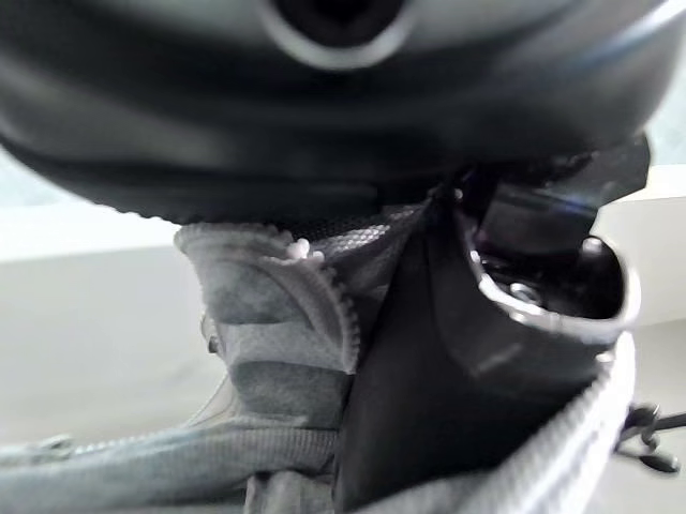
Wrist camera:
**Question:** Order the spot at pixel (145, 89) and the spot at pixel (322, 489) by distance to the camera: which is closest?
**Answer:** the spot at pixel (145, 89)

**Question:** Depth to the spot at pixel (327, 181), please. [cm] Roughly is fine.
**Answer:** 6 cm

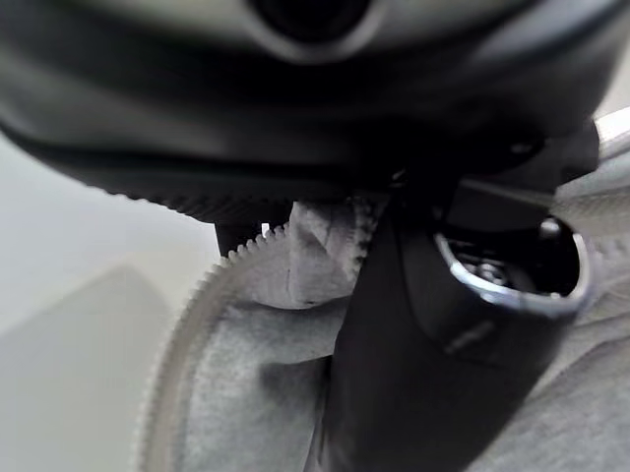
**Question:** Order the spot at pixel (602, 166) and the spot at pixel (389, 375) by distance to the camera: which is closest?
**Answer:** the spot at pixel (389, 375)

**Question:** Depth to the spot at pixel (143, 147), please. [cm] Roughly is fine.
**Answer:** 5 cm

